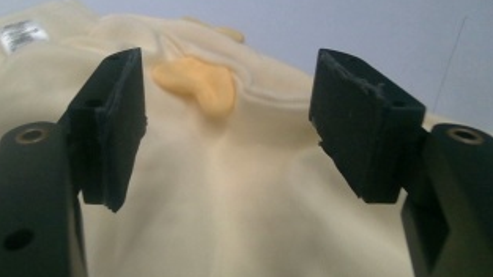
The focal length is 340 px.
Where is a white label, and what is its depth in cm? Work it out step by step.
Position in the image: (21, 33)
Edge pixels: (0, 42), (40, 27)
Apparent size = √((40 - 0)² + (42 - 27)²) = 43 px
True size ≈ 1.8 cm
Distance = focal length × true size / apparent size = 340 × 1.8 / 43 = 14.2 cm
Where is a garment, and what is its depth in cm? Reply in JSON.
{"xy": [241, 222], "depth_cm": 16.0}
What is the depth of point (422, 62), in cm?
26.6
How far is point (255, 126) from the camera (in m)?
0.17
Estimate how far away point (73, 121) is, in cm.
7.8
